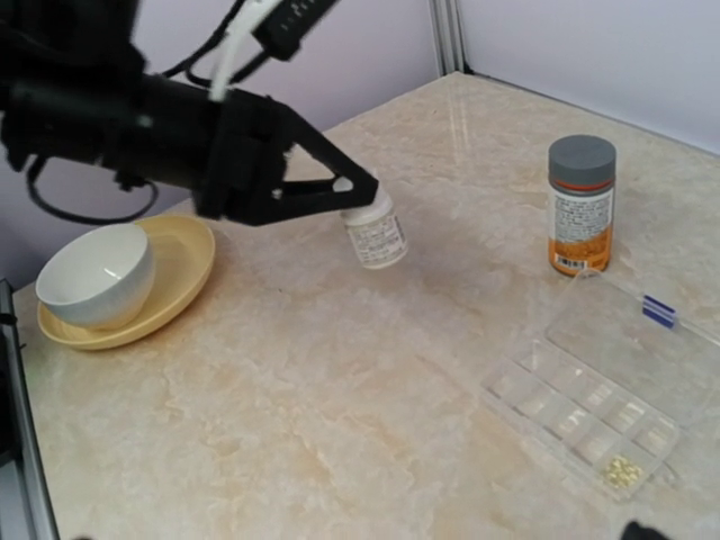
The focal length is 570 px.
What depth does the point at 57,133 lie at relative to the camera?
0.263 meters

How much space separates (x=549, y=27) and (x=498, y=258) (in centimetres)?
39.8

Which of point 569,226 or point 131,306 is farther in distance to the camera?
point 131,306

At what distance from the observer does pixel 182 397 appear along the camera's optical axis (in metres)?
0.450

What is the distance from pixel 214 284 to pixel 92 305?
0.418 ft

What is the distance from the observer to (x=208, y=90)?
0.302 m

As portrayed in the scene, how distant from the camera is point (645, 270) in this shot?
44.9 centimetres

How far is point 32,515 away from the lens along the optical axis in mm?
381

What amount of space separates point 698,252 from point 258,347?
38.7 cm

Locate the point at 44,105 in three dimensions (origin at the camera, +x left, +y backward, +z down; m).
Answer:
(0.152, -0.254, -0.081)

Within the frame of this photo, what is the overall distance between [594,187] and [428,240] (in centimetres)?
18.0

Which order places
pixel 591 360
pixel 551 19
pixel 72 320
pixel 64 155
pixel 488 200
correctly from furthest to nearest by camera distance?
pixel 551 19, pixel 488 200, pixel 72 320, pixel 591 360, pixel 64 155

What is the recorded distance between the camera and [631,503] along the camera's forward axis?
306 mm

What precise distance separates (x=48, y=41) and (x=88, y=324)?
30.7 centimetres

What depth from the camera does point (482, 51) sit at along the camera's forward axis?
847 millimetres

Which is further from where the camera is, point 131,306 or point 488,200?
point 488,200

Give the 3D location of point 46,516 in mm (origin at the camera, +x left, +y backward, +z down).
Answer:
(230, -379, 185)

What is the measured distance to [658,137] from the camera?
600 mm

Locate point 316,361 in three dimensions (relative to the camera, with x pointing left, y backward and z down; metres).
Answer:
(0.030, -0.452, 0.072)

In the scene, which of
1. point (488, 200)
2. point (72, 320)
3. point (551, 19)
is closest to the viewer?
point (72, 320)

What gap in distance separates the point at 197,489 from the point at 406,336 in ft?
0.642

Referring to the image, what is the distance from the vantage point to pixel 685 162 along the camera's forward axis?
0.553 meters

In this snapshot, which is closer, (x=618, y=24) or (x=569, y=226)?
(x=569, y=226)
